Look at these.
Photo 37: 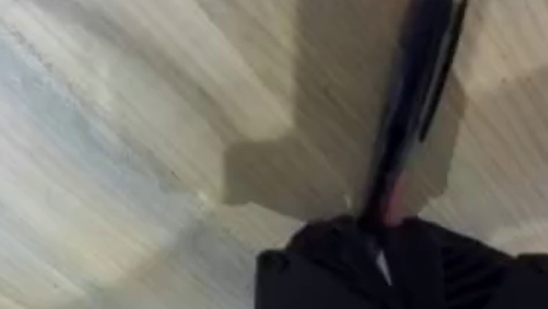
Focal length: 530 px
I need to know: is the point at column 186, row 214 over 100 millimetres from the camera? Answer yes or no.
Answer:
Yes.
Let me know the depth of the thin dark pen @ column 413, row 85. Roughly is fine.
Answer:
About 192 millimetres.
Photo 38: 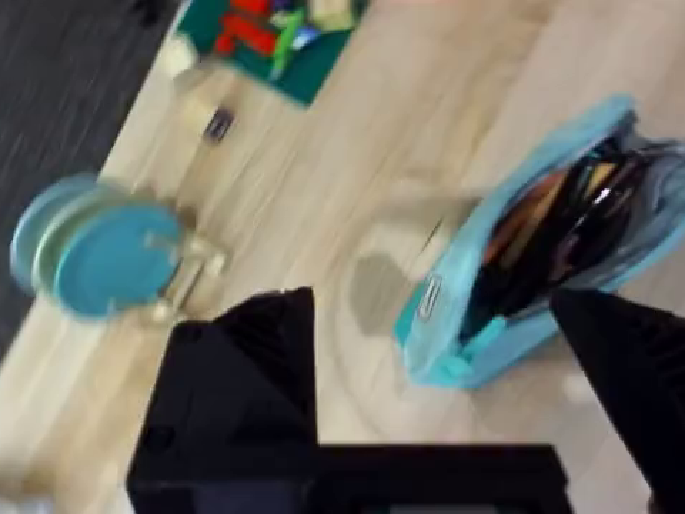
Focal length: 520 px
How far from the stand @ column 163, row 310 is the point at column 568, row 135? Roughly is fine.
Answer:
About 352 millimetres.
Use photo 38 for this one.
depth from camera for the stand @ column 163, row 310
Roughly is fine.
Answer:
About 460 millimetres.
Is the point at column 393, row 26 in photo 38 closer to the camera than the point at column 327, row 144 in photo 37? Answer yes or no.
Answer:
No.
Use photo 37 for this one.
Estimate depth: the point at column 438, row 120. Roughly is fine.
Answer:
About 189 millimetres.
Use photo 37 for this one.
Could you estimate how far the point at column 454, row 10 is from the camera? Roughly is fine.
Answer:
About 178 millimetres.
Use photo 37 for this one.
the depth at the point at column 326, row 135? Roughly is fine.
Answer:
About 187 millimetres.
